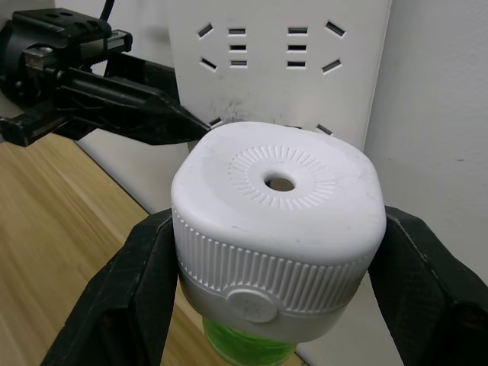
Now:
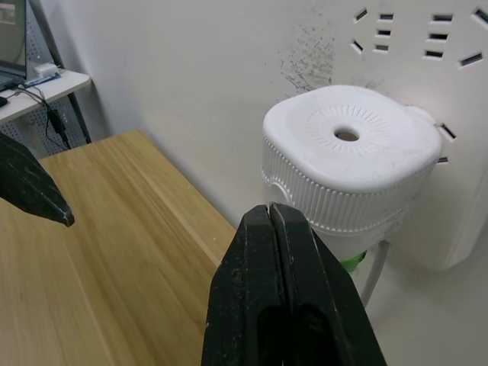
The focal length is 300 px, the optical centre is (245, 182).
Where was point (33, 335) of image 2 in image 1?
out of view
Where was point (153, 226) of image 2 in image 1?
[73, 226]
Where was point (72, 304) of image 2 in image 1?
out of view
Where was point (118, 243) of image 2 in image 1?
[34, 247]
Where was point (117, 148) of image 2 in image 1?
[33, 146]
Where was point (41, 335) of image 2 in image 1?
out of view
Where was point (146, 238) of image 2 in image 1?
[64, 239]
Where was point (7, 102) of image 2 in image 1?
out of view
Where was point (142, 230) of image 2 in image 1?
[61, 232]
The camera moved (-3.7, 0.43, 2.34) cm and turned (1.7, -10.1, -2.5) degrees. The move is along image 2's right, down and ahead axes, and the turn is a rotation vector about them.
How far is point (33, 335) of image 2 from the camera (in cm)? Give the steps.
In image 1: out of view, so can't triangulate
Depth by eye ≈ 31.5 cm
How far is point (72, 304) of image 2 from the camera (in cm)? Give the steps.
In image 1: out of view, so can't triangulate
Depth by eye ≈ 34.3 cm
